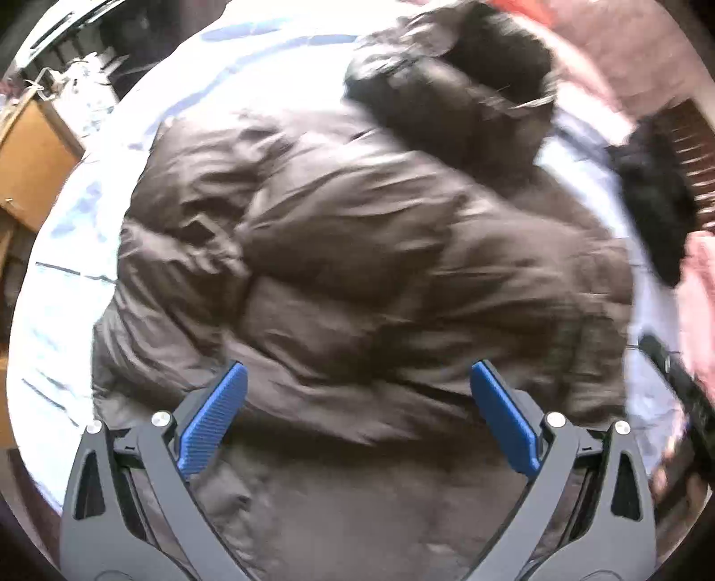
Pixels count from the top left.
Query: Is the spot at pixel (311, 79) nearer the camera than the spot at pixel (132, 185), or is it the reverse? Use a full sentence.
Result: Of the spot at pixel (311, 79) and the spot at pixel (132, 185), nearest the camera position is the spot at pixel (132, 185).
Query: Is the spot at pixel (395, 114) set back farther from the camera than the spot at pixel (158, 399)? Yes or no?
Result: Yes.
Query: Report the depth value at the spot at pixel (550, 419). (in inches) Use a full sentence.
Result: From where the picture was taken, the spot at pixel (550, 419) is about 2.4 inches away.
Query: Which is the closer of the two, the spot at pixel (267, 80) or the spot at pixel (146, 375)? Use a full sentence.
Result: Looking at the spot at pixel (267, 80) and the spot at pixel (146, 375), what sits nearer the lens is the spot at pixel (146, 375).
